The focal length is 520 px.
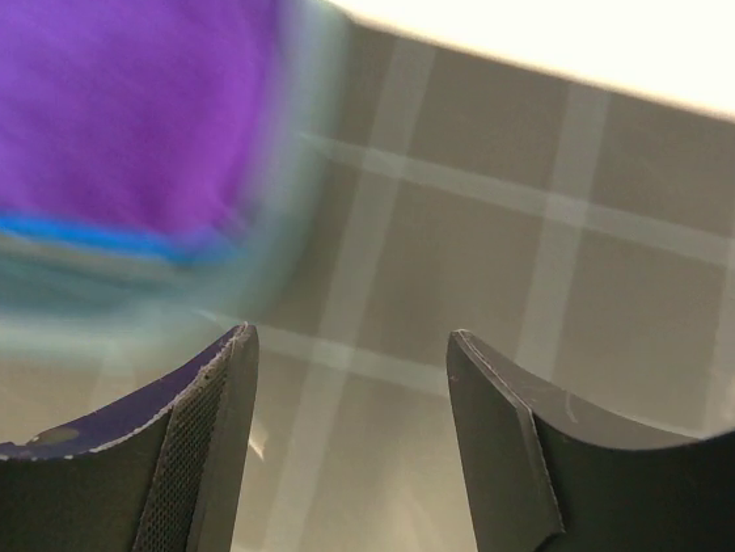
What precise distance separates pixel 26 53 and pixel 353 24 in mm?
172

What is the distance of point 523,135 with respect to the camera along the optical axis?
0.294m

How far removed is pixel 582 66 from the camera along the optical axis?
0.991 ft

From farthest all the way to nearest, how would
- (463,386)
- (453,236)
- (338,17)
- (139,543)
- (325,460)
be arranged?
(338,17), (453,236), (325,460), (463,386), (139,543)

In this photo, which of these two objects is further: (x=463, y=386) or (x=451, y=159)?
(x=451, y=159)

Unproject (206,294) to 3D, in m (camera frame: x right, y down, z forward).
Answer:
(-0.086, 0.010, 0.273)

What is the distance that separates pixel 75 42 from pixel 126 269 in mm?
115

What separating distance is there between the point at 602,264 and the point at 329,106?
6.92 inches

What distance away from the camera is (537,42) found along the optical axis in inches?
11.92

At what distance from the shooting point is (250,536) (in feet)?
0.831

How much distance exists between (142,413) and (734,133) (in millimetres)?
346

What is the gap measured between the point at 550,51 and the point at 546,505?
0.963 ft

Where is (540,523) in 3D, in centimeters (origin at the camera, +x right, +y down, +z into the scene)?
(2.6, 3.7, 7.7)

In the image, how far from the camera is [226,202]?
0.814 ft

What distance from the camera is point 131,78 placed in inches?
9.75

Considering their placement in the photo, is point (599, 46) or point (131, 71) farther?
point (599, 46)

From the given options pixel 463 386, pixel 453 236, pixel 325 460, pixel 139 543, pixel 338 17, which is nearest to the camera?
pixel 139 543

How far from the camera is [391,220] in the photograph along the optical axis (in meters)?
0.283

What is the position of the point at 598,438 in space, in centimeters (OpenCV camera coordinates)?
(3.3, 2.3, 7.3)

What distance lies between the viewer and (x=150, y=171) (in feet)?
0.791

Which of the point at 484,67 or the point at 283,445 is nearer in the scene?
the point at 283,445

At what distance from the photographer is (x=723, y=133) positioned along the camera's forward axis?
29.8cm

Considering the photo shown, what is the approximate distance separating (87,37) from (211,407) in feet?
0.766
